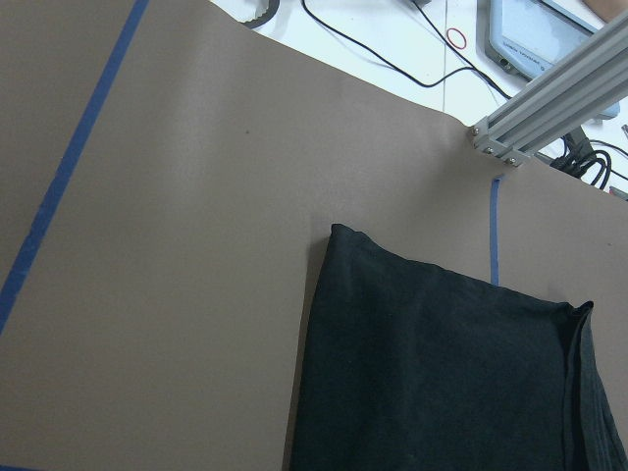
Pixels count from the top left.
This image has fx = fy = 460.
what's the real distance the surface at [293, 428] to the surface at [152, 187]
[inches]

8.3 inches

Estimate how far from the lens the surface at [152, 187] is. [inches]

13.9 inches

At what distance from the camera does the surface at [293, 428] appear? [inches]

13.2 inches

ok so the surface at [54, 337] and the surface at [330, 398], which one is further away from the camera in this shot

The surface at [330, 398]

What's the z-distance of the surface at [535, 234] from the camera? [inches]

20.2 inches

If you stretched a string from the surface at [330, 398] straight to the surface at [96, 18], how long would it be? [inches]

14.4 inches

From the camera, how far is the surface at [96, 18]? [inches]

15.1 inches

